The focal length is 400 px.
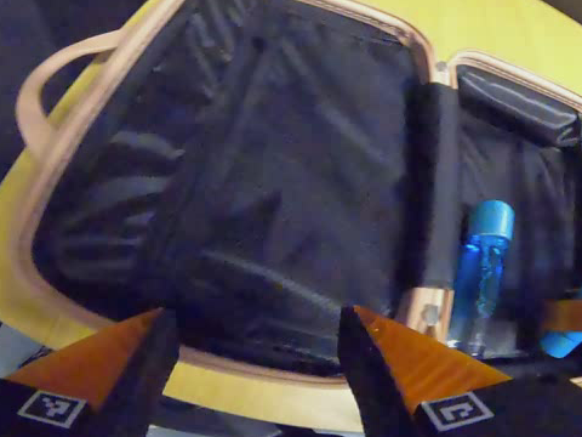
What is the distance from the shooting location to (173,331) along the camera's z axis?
14.4 cm

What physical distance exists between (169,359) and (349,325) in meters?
0.068

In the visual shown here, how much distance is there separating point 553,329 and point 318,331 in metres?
0.216

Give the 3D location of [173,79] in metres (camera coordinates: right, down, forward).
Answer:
(-0.081, -0.106, 0.247)

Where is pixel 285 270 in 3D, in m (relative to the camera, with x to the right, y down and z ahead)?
(-0.003, 0.033, 0.220)

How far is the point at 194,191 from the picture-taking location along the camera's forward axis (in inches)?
8.85

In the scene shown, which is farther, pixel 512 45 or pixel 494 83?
pixel 512 45

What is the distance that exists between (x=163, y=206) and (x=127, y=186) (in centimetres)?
2.6

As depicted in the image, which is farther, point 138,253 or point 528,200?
point 528,200

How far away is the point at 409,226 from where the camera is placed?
24.5 cm

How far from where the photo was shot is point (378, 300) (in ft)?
0.735

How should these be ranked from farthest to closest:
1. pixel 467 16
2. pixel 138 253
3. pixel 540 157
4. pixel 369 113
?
pixel 467 16, pixel 540 157, pixel 369 113, pixel 138 253

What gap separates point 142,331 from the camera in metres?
0.125

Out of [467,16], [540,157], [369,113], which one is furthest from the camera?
[467,16]

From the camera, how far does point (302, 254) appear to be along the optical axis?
225 mm

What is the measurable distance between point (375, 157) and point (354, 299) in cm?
10.8

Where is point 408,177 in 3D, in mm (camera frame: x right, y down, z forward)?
(80, -29, 259)

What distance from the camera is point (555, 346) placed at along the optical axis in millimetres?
259

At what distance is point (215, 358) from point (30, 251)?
11.6 cm

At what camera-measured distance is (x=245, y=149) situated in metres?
0.241

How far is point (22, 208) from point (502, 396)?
229mm

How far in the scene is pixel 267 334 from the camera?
0.674 ft
